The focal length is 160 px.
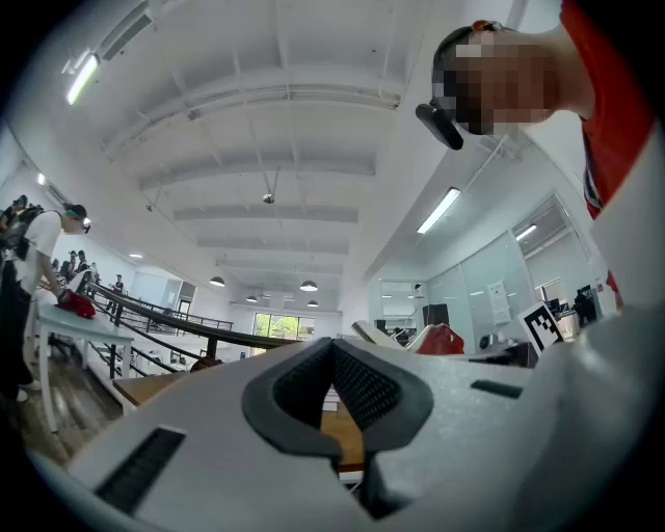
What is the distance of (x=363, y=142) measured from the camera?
213.4cm

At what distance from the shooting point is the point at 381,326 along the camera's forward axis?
2.325 m

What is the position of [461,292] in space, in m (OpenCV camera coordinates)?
(2.740, 0.602, 2.703)

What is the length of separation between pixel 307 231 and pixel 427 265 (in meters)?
3.483

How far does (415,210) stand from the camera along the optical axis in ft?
4.755

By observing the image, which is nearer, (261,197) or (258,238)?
(261,197)

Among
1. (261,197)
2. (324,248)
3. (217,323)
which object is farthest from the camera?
(217,323)

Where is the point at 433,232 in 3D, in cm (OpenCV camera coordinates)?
(247.7, -76.8, 335.6)

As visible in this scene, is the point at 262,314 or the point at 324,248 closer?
the point at 324,248

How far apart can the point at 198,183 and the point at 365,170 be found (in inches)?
136.43

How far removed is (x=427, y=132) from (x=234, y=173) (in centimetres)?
299.4

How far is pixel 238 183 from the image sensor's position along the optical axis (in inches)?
108.42

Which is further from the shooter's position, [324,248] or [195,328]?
[324,248]

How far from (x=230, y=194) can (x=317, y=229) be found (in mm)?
2361

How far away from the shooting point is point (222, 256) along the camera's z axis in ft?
16.719

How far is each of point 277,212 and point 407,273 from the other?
3.695 meters

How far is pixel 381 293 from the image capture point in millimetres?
3769

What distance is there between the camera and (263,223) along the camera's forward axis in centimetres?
403.2

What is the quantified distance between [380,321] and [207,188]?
14.687 ft

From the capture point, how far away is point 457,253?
2854mm

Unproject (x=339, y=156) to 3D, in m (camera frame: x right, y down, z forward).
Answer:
(0.137, -1.853, 2.381)

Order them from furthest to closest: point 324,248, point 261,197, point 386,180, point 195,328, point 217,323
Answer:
point 217,323, point 324,248, point 261,197, point 386,180, point 195,328

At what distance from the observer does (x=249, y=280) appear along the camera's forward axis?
6.656 meters
